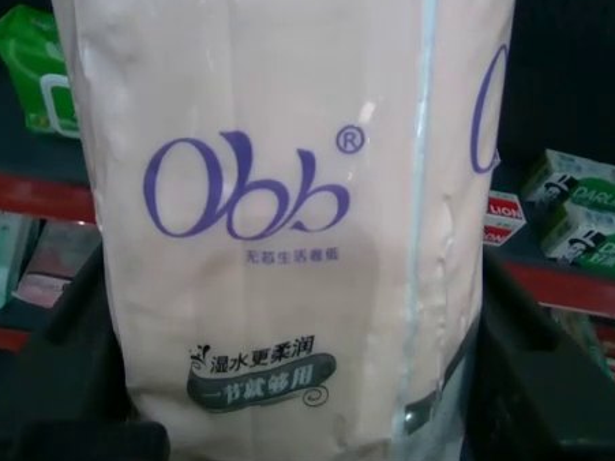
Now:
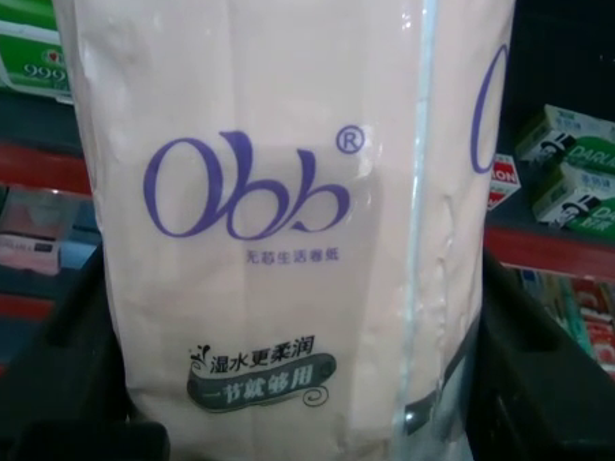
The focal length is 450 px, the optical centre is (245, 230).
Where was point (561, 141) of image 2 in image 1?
[563, 182]
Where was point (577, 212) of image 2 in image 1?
[584, 247]
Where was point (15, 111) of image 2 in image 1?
[61, 153]
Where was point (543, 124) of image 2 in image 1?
[545, 167]
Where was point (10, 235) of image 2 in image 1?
[40, 275]
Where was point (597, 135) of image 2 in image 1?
[599, 177]
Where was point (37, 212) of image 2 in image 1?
[66, 254]
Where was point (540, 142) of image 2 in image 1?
[544, 183]
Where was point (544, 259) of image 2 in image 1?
[556, 295]
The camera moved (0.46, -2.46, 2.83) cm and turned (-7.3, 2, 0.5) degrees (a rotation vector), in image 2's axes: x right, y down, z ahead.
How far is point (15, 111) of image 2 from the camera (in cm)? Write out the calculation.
Match in image 1: (61, 153)
Lens distortion: small
Without the rotation = (61, 153) rotated by (7.3, -2, -0.5) degrees = (35, 92)
Shift in x = 35 - 15 = 20 px
Pixels from centre = 35 - 245 = -210 px
Depth = (focal length * move right - pixels from centre * move ahead) / shift = (450 * 0.46 - (-210) * 2.83) / 20 = (207 - (-594.3)) / 20 = 801.3 / 20 = 40.1 cm
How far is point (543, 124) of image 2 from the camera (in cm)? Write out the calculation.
Match in image 1: (545, 167)
Lens distortion: small
Without the rotation = (545, 167) rotated by (7.3, -2, -0.5) degrees = (530, 107)
Shift in y = 107 - 124 = -17 px
Pixels from centre = 107 - 230 = -123 px
Depth = (focal length * move down - pixels from centre * move ahead) / shift = (450 * (-2.46) - (-123) * 2.83) / (-17) = (-1107 - (-348.09)) / (-17) = -758.91 / (-17) = 44.6 cm
